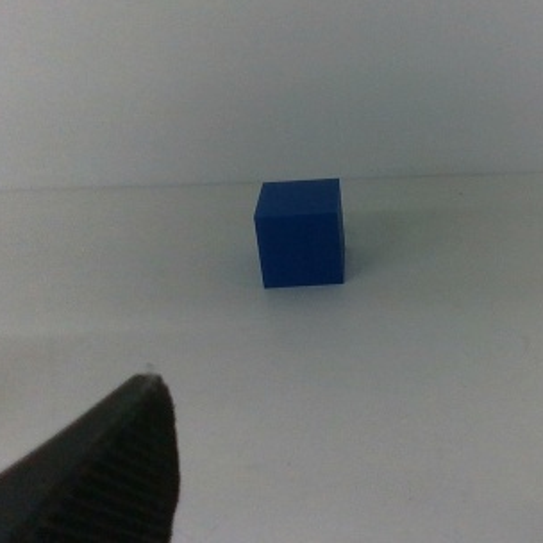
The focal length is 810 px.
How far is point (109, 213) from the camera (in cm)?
61.8
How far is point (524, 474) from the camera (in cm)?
36.4
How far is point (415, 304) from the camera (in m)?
0.490
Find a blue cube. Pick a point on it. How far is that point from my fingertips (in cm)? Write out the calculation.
Where the fingertips would meet: pixel (424, 435), depth: about 11.9 cm
Blue cube: pixel (300, 204), depth: about 49.6 cm
Forward = object depth - fingertip depth = 49.6 - 11.9 = 37.7 cm
Right of the fingertips: about -5.5 cm
Down from the fingertips: about -4.1 cm
Straight-line distance = sqrt(forward^2 + right^2 + down^2) = sqrt(37.7^2 + (-5.5)^2 + (-4.1)^2) = 38.3 cm
